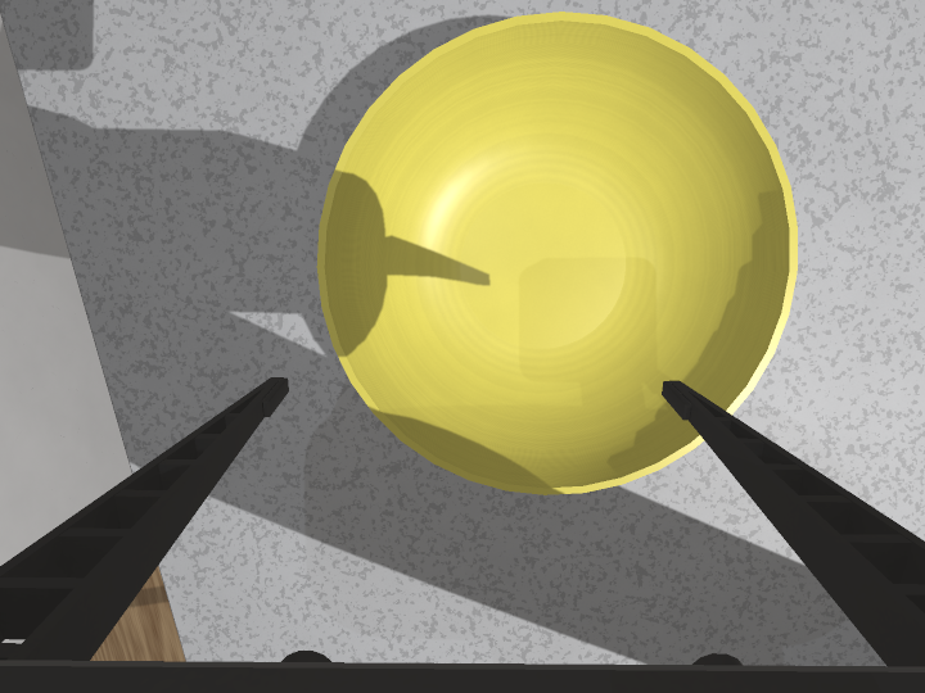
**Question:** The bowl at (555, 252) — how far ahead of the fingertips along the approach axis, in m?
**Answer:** 0.100 m

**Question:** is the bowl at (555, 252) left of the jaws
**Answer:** no

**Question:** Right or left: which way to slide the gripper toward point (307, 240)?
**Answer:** left

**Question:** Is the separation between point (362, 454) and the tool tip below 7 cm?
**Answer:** no

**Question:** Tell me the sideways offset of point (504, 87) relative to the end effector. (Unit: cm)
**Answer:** 1.3 cm right

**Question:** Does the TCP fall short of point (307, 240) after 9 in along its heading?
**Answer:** no

